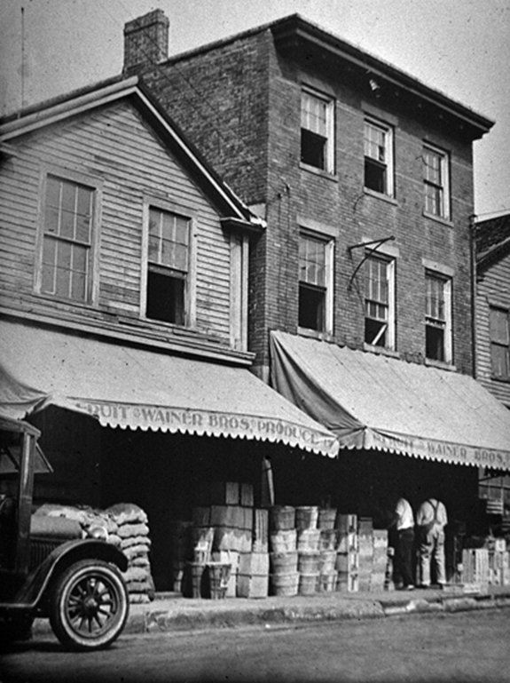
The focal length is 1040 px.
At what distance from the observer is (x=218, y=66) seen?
20172mm

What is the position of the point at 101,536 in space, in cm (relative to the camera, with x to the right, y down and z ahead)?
(-177, 224, 1204)

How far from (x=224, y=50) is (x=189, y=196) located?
387 centimetres

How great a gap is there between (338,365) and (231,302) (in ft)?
7.59

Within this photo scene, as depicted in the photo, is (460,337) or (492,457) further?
(460,337)

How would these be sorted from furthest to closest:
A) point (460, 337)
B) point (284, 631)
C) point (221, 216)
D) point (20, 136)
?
point (460, 337), point (221, 216), point (20, 136), point (284, 631)

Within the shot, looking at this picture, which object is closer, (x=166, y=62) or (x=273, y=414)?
(x=273, y=414)

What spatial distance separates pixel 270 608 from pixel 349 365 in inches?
264

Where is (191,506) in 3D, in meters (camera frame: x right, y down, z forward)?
(-0.99, 2.56, 16.20)

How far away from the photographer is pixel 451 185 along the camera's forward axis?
76.5 feet

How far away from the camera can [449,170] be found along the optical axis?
23359 millimetres

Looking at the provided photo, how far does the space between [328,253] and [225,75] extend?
12.9ft

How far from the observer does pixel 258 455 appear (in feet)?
58.5

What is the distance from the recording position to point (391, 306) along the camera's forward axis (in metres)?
21.3

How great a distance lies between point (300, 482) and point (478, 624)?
18.0ft

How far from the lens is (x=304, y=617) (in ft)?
44.9

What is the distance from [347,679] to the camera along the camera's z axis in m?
8.66

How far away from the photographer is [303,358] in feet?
59.4

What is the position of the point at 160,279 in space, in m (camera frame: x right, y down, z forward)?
(-1.58, -1.03, 17.34)

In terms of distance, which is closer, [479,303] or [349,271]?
[349,271]

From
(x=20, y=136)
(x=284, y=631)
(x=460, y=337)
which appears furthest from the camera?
(x=460, y=337)

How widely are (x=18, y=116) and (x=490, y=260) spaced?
43.5 ft

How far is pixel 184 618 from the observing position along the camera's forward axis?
12258 millimetres
